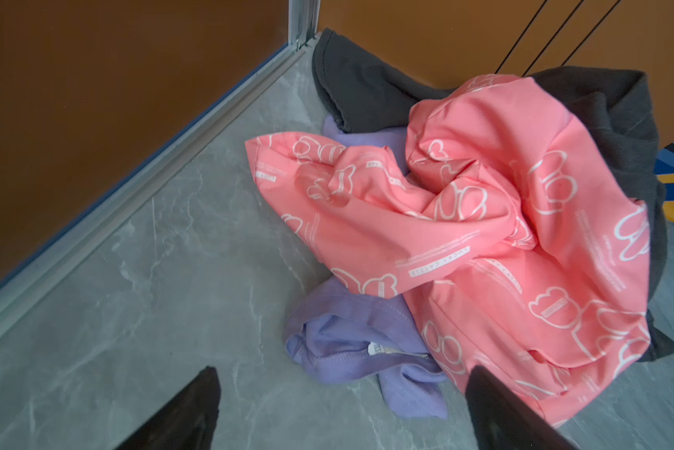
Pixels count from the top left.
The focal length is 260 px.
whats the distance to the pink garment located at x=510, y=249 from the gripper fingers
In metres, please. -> 0.168 m
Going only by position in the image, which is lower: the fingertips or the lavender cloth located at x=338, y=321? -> the fingertips
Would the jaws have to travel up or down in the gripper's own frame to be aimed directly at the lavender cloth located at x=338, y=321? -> down
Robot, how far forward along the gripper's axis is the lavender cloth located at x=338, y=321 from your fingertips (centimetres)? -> 10.7 cm
